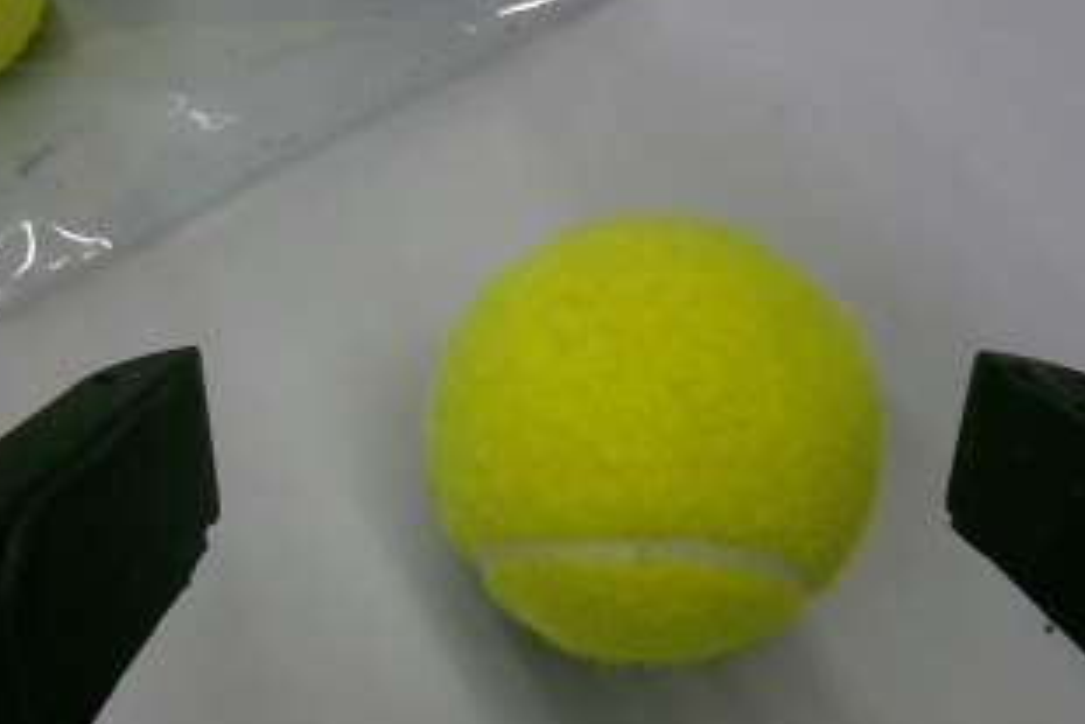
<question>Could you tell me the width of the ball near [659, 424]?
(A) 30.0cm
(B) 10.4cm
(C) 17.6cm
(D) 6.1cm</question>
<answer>(D)</answer>
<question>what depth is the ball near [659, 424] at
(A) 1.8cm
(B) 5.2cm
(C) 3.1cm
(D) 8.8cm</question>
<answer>(D)</answer>
